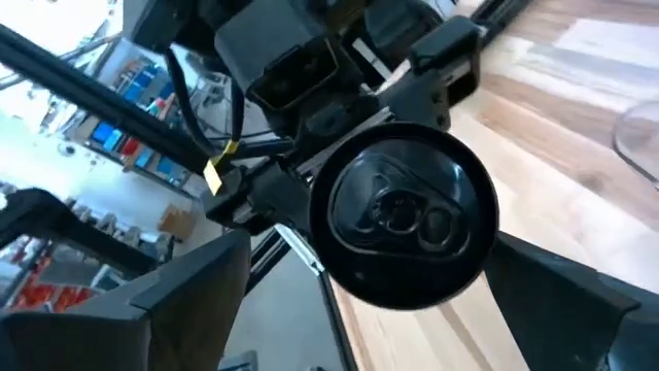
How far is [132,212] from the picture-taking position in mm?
4035

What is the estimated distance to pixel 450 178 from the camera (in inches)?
3.83

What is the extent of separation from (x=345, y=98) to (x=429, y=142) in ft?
0.323

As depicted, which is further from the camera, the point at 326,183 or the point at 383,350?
the point at 383,350

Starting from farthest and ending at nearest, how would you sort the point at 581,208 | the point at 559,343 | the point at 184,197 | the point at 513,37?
the point at 184,197, the point at 513,37, the point at 581,208, the point at 559,343

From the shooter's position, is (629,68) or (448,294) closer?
(448,294)

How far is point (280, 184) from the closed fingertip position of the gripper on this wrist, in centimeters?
8.7

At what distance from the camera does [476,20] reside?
566 mm

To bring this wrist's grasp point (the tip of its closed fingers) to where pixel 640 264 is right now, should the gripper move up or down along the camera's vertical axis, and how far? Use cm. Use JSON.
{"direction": "down", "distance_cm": 4.3}

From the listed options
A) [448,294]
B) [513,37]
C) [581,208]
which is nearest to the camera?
[448,294]

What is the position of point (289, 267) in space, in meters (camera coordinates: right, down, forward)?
(-0.310, 0.542, 2.283)

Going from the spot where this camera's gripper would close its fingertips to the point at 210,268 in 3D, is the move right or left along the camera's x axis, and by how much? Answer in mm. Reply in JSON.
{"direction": "left", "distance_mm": 40}

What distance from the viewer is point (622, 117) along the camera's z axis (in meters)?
0.332

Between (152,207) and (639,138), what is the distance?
461.8cm

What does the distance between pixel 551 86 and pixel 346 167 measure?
42.8 centimetres

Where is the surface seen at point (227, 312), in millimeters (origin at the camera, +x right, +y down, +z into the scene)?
(-29, 33, 88)

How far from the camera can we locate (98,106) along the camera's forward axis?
44.9 centimetres

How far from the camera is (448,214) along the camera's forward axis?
0.095 m

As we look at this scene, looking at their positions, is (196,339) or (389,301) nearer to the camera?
(196,339)

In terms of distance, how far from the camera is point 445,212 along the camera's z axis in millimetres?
95

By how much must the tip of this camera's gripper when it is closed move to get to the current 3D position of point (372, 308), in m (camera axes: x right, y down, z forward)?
(0.039, 0.141, 0.332)

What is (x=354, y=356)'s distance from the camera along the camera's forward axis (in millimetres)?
422

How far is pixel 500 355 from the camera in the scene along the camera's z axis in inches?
11.95

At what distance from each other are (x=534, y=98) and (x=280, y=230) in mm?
423

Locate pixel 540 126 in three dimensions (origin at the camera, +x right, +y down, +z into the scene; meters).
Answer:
(0.244, -0.074, 0.395)

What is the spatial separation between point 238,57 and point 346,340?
39.7 cm

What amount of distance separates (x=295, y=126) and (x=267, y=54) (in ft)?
0.150
